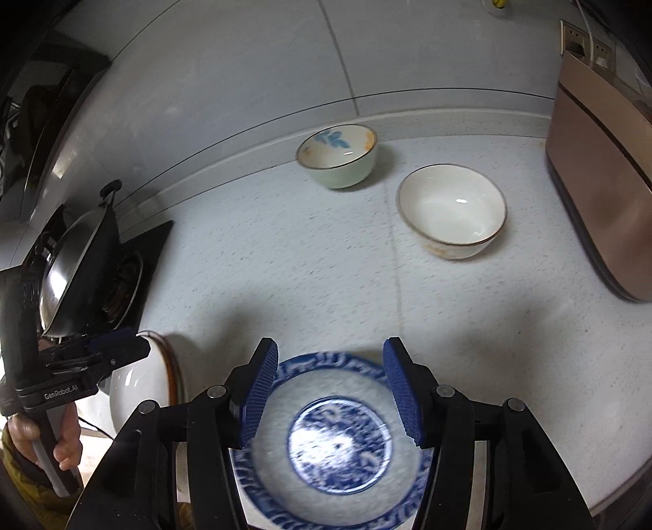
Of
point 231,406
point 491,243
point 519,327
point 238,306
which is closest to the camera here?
point 231,406

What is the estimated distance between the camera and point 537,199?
24.4 cm

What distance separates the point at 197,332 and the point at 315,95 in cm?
39.3

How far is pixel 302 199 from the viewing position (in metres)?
0.36

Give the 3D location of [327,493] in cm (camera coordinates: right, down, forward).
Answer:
(0.0, 19.2, 16.4)

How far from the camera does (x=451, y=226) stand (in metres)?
0.27

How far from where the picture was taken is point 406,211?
257mm

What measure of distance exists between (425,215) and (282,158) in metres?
0.29

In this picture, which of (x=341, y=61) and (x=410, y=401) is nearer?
(x=410, y=401)

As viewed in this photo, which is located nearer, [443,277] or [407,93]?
[443,277]

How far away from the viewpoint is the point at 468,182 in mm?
257

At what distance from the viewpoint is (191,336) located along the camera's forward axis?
0.30 metres

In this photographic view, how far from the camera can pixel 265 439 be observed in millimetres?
197

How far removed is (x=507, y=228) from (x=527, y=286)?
76mm

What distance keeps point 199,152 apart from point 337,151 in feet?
0.96

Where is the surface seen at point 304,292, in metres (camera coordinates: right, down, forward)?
(-0.027, 0.015, 0.280)

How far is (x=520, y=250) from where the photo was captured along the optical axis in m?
0.22

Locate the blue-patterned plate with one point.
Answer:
(338, 444)
